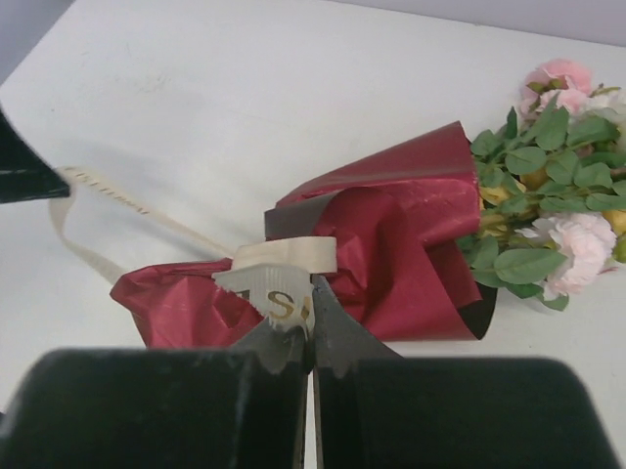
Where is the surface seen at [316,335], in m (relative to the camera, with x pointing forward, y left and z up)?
(0.089, -0.001, -0.023)

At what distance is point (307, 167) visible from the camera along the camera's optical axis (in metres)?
0.505

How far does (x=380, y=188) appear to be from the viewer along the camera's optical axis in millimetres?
341

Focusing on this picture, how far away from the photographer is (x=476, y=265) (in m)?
0.356

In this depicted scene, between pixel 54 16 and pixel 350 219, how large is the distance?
0.727 meters

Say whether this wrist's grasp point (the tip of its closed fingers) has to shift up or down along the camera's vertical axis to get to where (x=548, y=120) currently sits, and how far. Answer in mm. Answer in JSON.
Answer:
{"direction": "up", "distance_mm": 131}

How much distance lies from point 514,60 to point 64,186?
23.10 inches

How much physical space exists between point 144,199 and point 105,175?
0.251 ft

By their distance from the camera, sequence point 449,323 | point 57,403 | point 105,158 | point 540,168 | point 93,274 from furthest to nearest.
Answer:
point 105,158
point 93,274
point 540,168
point 449,323
point 57,403

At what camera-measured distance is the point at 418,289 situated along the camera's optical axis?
1.012 ft

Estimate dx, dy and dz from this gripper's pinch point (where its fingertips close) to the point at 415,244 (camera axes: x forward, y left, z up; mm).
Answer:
(171, -87, 12)

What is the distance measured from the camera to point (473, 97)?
52.9 cm

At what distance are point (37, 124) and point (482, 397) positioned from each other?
717mm

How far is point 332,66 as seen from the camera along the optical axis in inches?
22.57

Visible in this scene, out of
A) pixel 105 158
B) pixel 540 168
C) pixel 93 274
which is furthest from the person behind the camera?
pixel 105 158

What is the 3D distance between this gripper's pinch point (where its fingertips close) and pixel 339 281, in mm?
189

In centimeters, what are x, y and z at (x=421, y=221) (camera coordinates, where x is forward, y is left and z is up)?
(34.2, -9.7, 1.5)

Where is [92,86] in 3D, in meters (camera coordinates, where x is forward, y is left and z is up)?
(0.599, 0.350, 0.240)

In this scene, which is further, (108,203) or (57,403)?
(108,203)

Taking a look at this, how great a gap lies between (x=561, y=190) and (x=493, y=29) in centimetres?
33.9

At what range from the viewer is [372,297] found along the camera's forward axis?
329mm

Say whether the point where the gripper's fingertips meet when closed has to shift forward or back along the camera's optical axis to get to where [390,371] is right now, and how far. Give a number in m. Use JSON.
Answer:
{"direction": "back", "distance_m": 0.117}

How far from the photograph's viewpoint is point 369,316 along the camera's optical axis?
0.326 m

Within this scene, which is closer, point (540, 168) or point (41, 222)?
point (540, 168)

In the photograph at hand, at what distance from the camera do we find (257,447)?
4.0 centimetres

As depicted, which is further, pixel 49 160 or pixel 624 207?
pixel 49 160

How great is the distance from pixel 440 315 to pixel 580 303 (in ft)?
0.689
